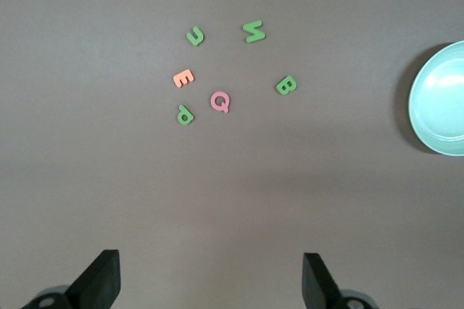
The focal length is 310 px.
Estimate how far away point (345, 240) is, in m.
0.606
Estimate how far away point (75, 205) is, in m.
0.582
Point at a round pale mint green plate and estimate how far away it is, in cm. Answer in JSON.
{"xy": [449, 99], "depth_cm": 55.0}
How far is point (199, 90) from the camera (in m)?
0.544
